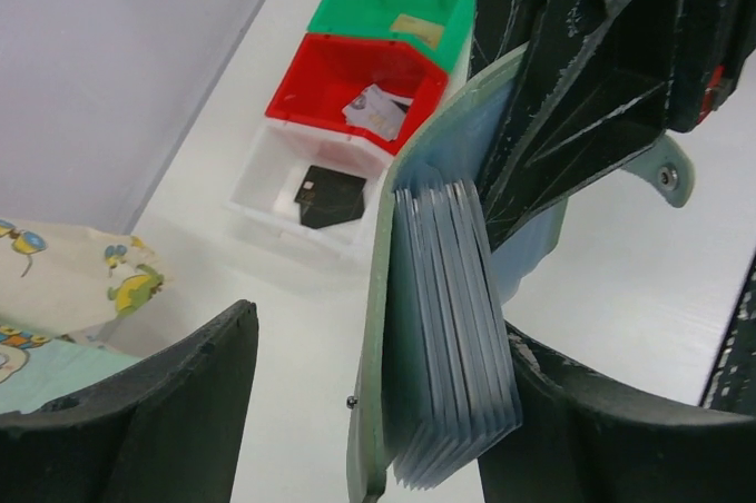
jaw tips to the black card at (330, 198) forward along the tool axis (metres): 0.341
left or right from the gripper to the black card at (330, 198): left
